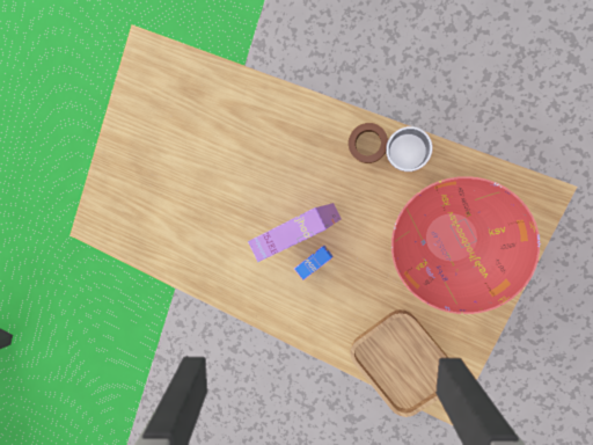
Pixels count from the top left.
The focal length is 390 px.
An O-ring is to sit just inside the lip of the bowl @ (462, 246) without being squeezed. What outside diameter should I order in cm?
14 cm.
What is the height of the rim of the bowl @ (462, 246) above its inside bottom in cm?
8 cm.
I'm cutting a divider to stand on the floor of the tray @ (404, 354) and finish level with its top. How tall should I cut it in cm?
1 cm.
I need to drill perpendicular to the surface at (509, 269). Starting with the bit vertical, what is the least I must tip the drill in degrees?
64 deg.
